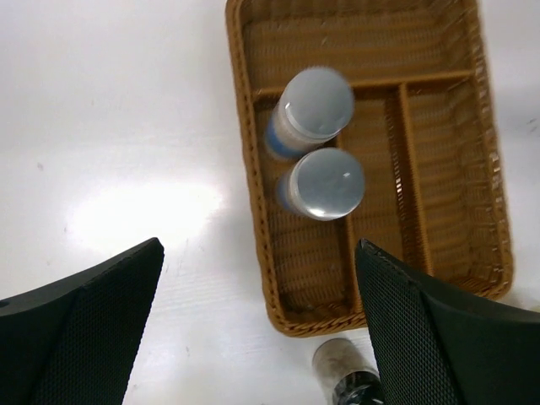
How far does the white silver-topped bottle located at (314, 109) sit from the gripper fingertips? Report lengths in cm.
15.4
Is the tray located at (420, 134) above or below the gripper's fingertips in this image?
Above
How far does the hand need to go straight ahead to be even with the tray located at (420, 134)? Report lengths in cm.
26.6
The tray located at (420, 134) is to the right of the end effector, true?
Yes
